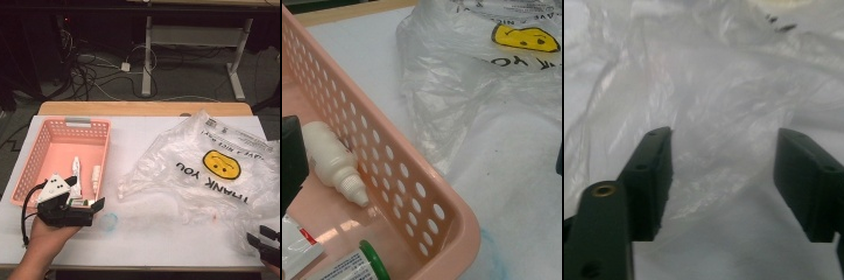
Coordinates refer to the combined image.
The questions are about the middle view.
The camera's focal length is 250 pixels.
Q: which one closer to camera, point x=462, y=75 or the sachet @ x=291, y=247? Reply in plain English.
A: The sachet @ x=291, y=247.
Q: Please report the distance between the lens and the green-capped tube @ x=360, y=262. Reply in plain English.
A: Looks like 13.5 centimeters.
Q: Give me the depth of the small white bottle @ x=331, y=163. Reply in plain English.
A: It's about 18.4 centimeters away.
Q: I need to know: is the table @ x=524, y=186 nearer the camera than point x=498, y=229 is? Answer yes or no.
A: No
Q: please estimate depth for point x=542, y=242
Reply in plain English.
A: About 19.5 centimeters from the camera.
